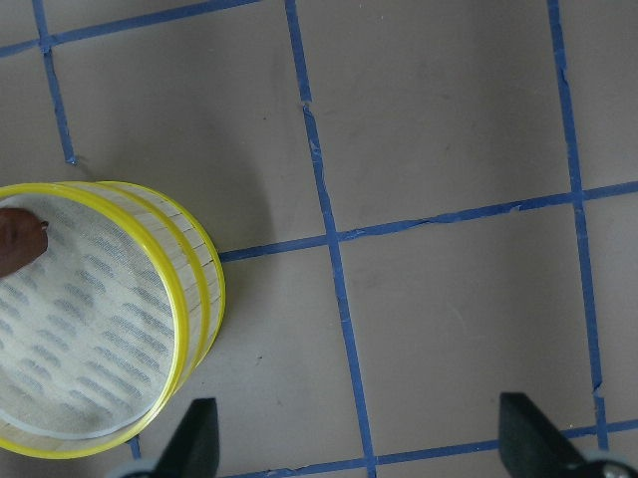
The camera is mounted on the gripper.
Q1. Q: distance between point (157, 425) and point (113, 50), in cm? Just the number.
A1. 38.6

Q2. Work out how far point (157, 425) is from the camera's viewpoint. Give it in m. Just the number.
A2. 0.493

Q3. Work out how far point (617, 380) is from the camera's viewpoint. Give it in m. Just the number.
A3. 0.459

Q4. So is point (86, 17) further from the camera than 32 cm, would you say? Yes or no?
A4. yes

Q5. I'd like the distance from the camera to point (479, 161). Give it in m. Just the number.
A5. 0.439

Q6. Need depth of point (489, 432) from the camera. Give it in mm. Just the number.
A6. 473

